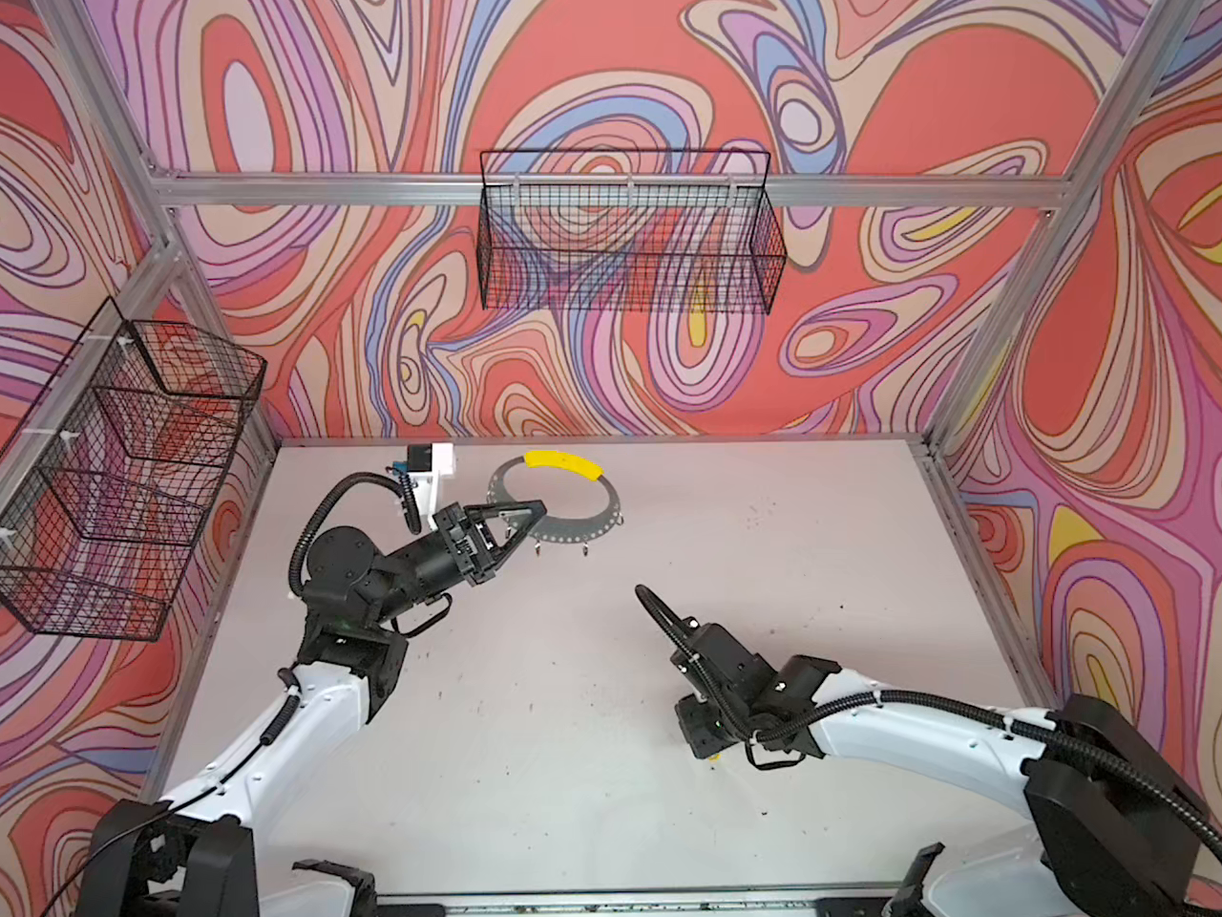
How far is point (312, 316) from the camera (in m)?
1.089
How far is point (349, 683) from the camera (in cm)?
58.0
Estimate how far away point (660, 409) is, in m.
1.244
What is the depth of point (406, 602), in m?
0.658
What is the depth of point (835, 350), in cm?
115.8
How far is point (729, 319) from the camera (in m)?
1.119
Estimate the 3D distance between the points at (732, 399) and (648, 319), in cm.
22.5
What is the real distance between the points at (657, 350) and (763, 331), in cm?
17.2
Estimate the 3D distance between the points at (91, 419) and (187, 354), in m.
0.243
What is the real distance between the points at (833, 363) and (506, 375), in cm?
55.0
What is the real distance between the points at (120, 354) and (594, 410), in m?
0.706
